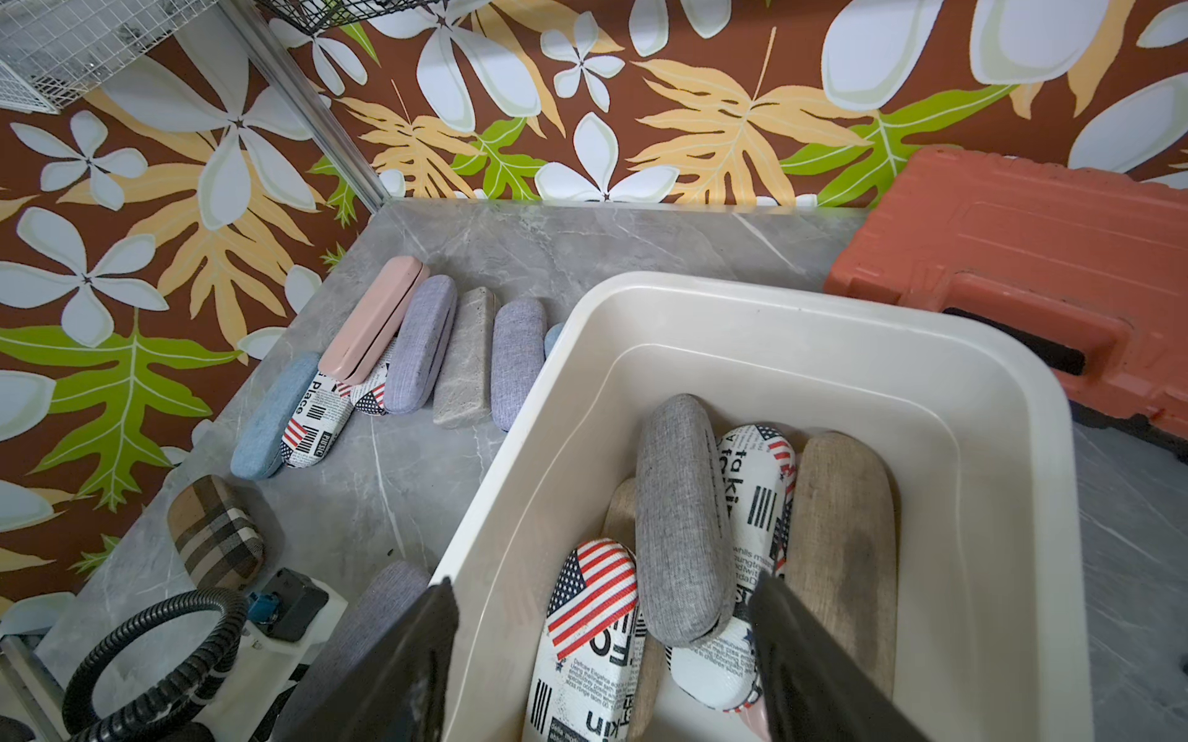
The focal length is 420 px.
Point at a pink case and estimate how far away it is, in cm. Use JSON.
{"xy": [352, 353], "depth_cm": 46.0}
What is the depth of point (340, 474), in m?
0.471
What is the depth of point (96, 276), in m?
0.501
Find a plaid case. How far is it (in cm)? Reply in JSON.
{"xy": [212, 529], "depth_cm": 43.3}
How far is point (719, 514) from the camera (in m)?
0.247
